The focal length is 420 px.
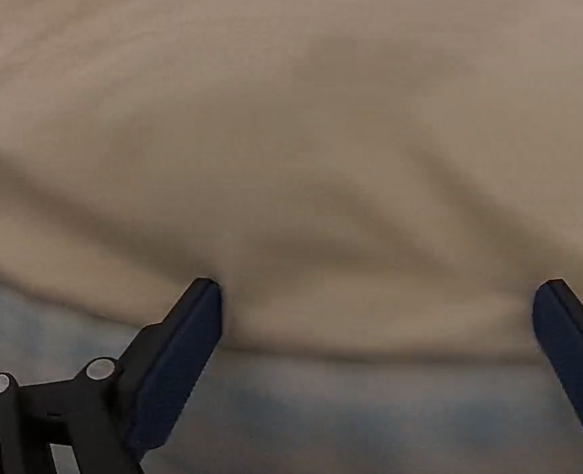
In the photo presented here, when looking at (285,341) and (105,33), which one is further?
(105,33)

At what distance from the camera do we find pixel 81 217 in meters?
0.130

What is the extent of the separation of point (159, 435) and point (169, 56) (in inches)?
4.87

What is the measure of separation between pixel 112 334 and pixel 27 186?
0.064 metres

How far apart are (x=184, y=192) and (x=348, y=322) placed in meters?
0.061

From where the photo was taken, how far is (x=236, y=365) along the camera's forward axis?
0.385ft

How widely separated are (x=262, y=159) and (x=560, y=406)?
0.379 feet

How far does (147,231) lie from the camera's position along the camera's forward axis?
125mm

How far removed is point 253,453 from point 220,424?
0.012 meters

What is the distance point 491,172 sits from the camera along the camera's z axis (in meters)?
0.114

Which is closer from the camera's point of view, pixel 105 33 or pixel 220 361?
pixel 220 361

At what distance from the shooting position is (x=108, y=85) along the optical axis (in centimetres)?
13.8

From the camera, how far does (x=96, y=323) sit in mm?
127

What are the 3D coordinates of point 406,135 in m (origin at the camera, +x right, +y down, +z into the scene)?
(0.035, -0.031, 0.121)

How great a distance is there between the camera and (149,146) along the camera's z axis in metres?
0.128

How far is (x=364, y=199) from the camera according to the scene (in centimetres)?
11.6

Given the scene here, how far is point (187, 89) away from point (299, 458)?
0.389ft

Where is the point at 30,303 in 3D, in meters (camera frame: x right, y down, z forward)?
(-0.099, 0.028, 0.133)

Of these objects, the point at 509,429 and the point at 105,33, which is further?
the point at 105,33

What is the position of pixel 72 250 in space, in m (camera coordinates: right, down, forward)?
(-0.077, 0.007, 0.132)

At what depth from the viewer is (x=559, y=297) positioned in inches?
3.57
